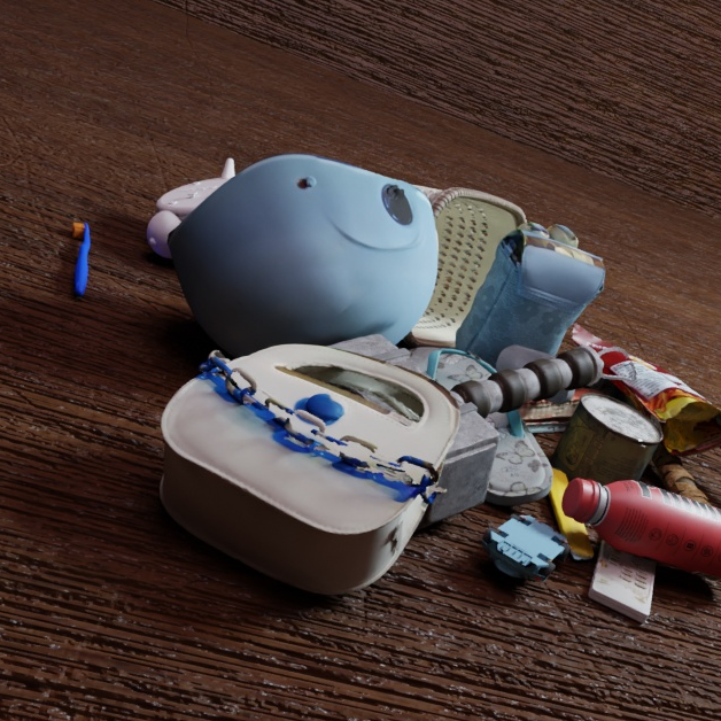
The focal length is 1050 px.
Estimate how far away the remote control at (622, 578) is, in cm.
90.7
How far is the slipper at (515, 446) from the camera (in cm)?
101.8
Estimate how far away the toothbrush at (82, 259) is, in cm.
104.2
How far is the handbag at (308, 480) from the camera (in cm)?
74.8
